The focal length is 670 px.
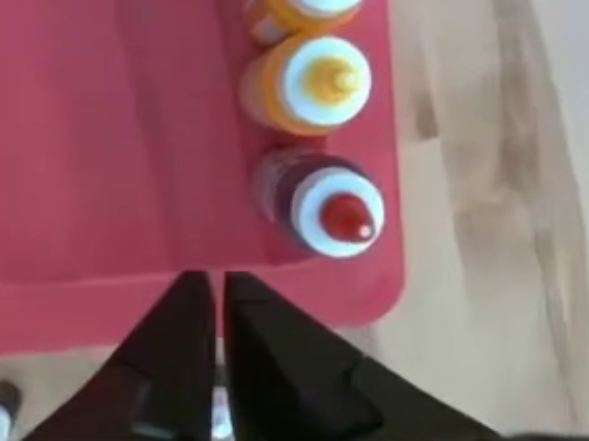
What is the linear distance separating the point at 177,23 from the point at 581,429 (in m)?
0.271

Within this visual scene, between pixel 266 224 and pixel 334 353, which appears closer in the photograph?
pixel 334 353

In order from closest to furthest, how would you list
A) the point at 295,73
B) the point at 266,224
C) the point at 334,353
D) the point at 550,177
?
the point at 334,353
the point at 295,73
the point at 266,224
the point at 550,177

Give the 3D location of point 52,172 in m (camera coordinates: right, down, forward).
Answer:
(-0.109, -0.022, 0.292)

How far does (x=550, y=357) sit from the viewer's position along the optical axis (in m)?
0.347

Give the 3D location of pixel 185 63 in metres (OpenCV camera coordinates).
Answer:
(-0.049, -0.070, 0.295)

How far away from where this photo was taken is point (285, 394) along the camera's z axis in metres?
0.076

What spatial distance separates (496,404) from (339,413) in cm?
30.1

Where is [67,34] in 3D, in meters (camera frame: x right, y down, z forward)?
(-0.100, -0.083, 0.283)

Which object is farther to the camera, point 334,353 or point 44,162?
point 44,162

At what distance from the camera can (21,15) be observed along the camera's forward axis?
0.914 feet

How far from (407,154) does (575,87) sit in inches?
3.18

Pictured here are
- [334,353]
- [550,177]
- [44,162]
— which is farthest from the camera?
[550,177]

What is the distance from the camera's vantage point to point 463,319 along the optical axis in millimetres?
337

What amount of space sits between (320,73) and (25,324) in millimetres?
156

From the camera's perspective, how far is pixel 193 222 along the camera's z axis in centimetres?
30.7

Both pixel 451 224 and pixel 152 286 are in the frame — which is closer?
pixel 152 286

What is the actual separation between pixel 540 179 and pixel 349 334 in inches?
4.41

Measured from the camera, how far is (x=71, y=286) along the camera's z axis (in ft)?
0.986

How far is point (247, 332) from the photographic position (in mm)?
91

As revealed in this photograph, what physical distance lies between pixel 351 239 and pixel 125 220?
12.7 centimetres

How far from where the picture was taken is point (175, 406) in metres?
0.064

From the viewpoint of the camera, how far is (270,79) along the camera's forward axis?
8.73 inches
